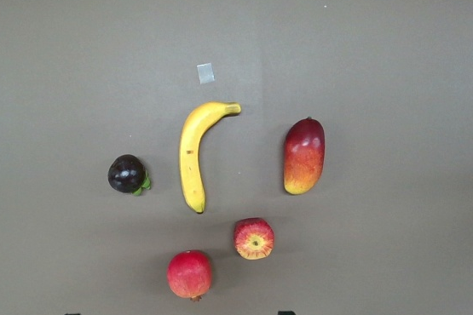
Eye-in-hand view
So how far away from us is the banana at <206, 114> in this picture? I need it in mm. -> 519 millimeters
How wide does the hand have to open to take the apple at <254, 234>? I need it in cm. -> 6.4 centimeters
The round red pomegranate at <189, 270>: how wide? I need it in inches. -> 2.9 inches
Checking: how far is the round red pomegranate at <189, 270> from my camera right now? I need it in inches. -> 21.3 inches
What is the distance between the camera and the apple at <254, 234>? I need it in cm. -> 52.7 centimeters
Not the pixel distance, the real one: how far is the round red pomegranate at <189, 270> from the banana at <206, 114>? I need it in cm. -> 25.2 centimeters
